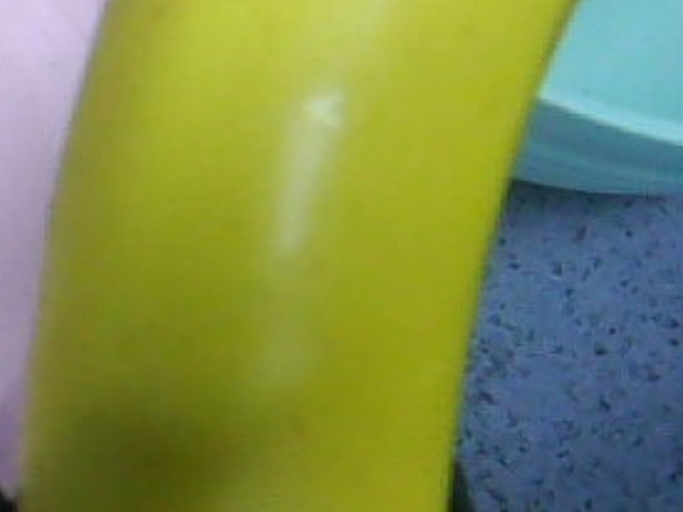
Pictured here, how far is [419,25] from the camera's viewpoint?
95 millimetres

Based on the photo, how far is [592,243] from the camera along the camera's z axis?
290 mm

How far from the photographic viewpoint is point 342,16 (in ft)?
0.305

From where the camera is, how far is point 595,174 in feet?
0.731

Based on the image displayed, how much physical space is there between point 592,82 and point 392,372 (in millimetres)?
199

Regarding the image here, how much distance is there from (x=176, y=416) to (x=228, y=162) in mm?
20

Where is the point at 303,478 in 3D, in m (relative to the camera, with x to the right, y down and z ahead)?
(-0.003, 0.017, 0.094)

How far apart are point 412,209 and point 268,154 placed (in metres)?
0.012

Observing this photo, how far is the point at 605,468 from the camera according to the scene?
0.273 metres

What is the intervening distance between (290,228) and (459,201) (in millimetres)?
15

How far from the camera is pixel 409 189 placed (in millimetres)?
96

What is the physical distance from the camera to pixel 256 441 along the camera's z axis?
9.3 cm

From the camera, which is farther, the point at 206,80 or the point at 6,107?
the point at 6,107

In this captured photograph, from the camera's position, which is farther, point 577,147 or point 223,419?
point 577,147

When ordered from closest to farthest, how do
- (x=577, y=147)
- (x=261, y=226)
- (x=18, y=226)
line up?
(x=261, y=226) → (x=577, y=147) → (x=18, y=226)

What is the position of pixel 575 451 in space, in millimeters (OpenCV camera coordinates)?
(52, 43, 273)

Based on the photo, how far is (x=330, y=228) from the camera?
93mm

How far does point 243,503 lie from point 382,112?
32 millimetres

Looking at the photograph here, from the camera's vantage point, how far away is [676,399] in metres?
0.283

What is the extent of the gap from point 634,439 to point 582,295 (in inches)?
1.36

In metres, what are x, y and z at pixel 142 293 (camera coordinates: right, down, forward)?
(-0.015, 0.003, 0.093)

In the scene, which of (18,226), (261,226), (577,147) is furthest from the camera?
(18,226)

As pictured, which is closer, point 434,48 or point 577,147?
point 434,48
